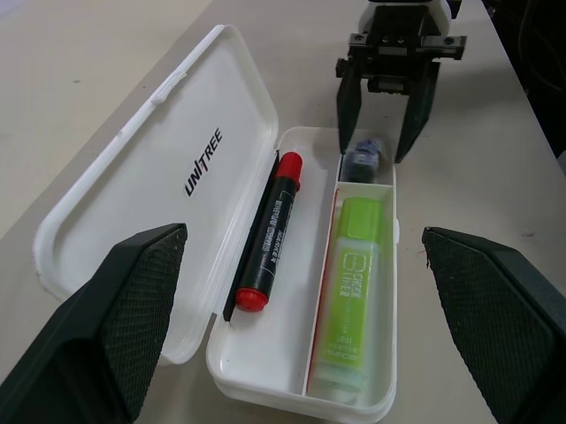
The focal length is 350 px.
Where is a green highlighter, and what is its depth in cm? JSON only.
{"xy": [339, 370], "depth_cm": 15.0}
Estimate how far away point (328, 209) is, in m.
0.23
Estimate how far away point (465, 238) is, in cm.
8.5
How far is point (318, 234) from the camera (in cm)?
21.5
